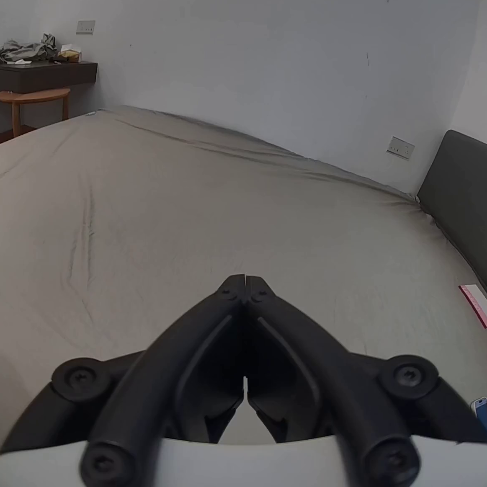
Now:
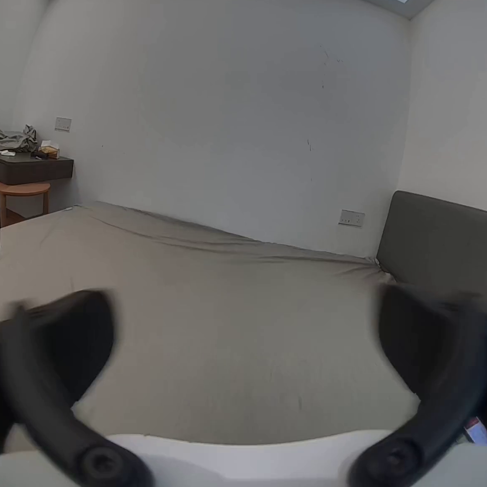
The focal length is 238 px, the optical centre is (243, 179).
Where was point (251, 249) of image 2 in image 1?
[295, 164]
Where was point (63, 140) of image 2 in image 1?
[85, 43]
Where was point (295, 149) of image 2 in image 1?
[352, 61]
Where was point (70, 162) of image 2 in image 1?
[94, 65]
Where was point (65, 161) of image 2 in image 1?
[87, 65]
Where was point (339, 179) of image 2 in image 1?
[394, 104]
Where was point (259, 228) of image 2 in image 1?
[303, 142]
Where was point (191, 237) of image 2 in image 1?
[229, 144]
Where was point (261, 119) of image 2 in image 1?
[317, 23]
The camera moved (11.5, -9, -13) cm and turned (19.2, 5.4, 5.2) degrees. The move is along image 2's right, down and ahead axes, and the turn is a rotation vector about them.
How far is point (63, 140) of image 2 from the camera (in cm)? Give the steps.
Match in image 1: (85, 43)
Lens distortion: too large to triangulate
Estimated depth ≈ 148.4 cm
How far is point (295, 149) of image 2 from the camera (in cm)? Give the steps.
Match in image 1: (352, 61)
Lens distortion: too large to triangulate
Estimated depth ≈ 143.2 cm
